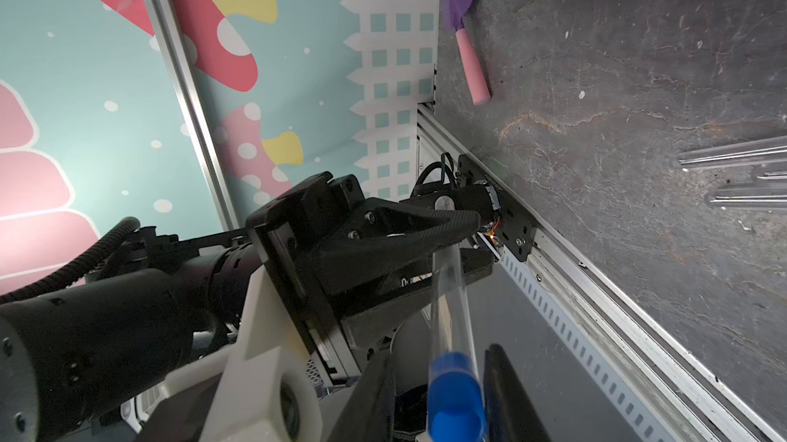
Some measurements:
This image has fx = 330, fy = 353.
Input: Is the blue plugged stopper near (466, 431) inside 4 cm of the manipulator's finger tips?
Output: yes
